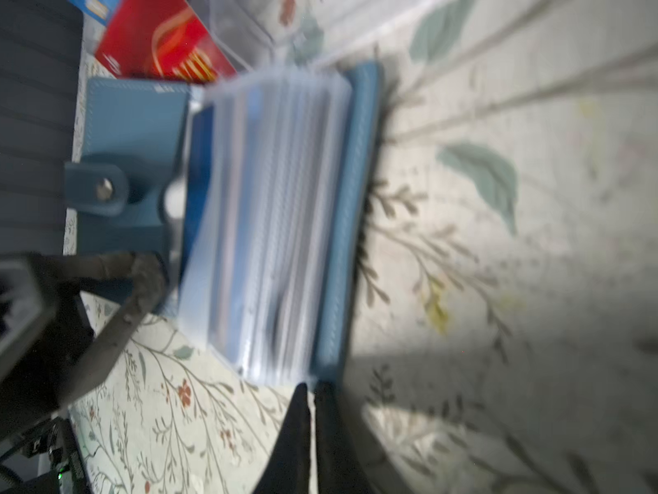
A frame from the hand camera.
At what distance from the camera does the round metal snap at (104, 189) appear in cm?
12.1
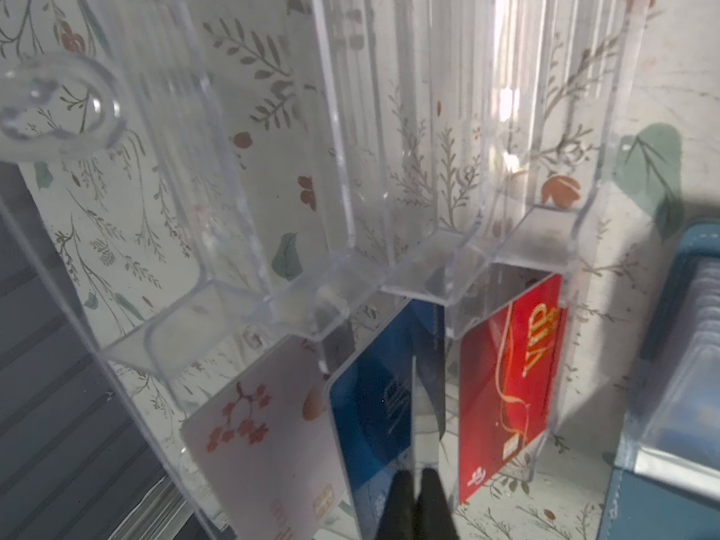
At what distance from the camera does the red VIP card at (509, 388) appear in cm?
14.2
